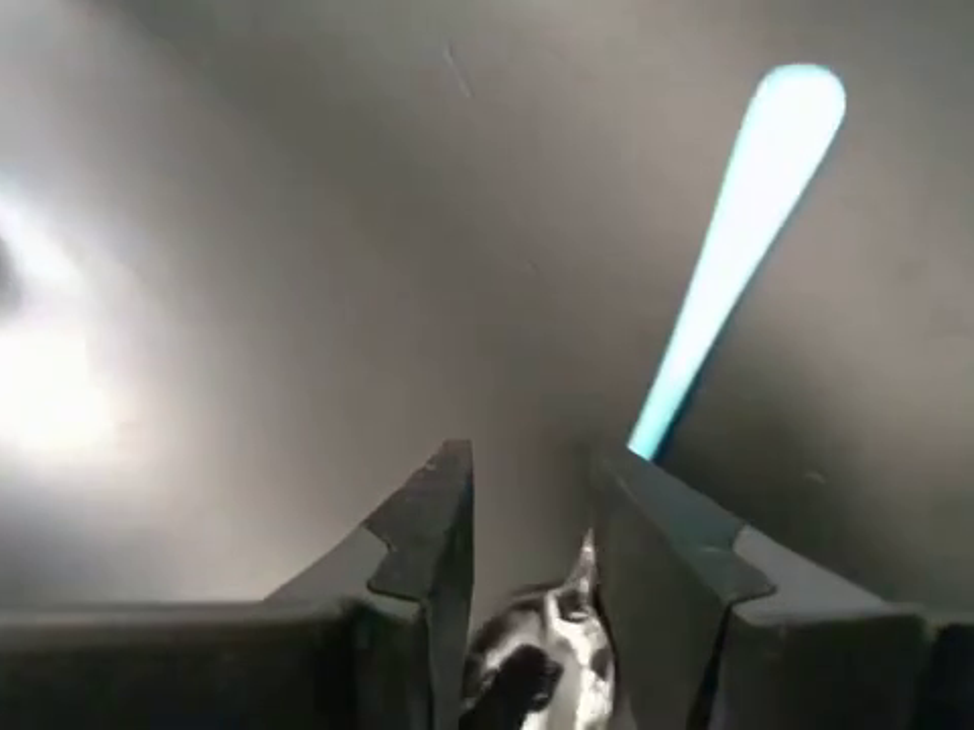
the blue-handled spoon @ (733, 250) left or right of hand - Right
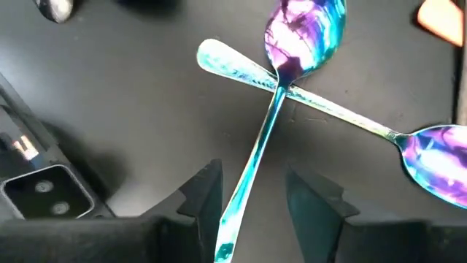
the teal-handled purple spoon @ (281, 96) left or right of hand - Right
